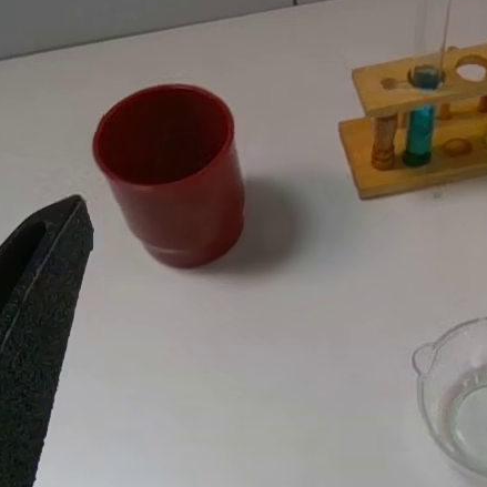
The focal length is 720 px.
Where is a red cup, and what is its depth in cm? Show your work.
Pixel: (162, 145)
Endpoints: (140, 89), (222, 254)
Size in the image = √((222 - 140)² + (254 - 89)²) = 184 px
Actual size ≈ 11.2 cm
Depth = focal length × actual size / size in the image = 720 × 11.2 / 184 = 43.8 cm
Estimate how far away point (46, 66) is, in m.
0.58
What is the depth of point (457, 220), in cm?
47.1
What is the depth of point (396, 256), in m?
0.46
